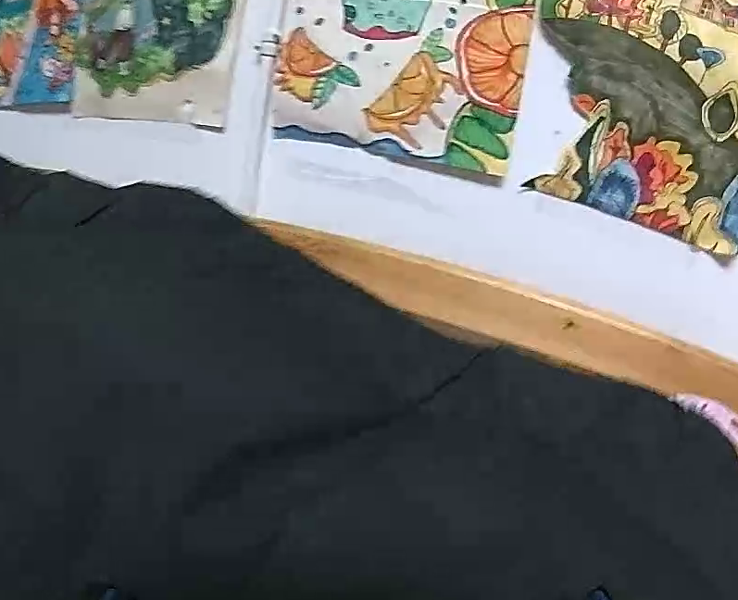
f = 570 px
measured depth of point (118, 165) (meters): 0.68
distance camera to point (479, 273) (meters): 0.53
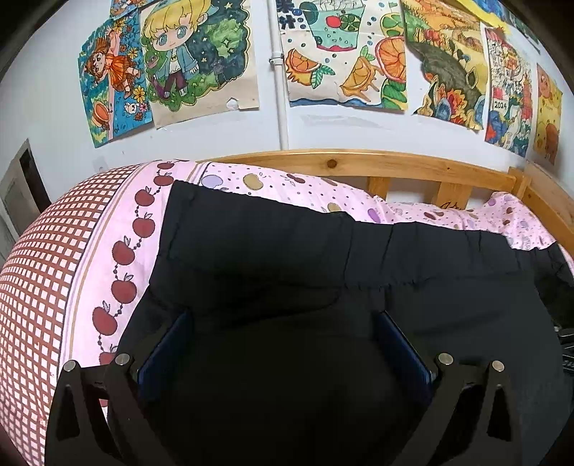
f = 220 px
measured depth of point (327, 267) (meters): 0.14
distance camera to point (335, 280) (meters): 0.14
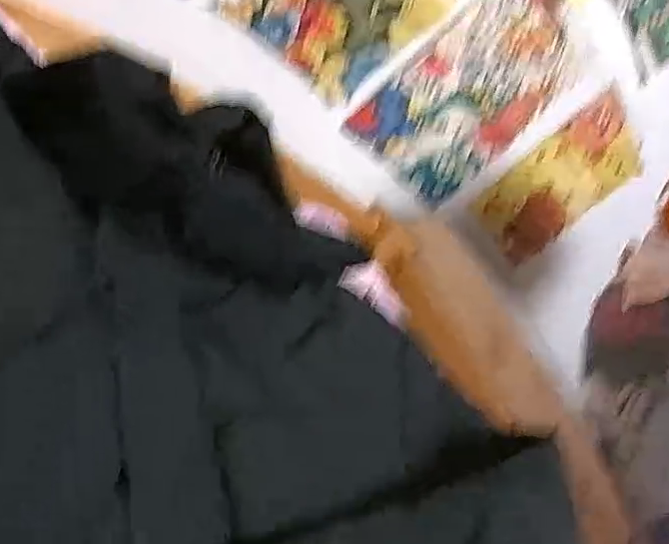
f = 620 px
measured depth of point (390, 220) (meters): 0.91
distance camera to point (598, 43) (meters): 0.87
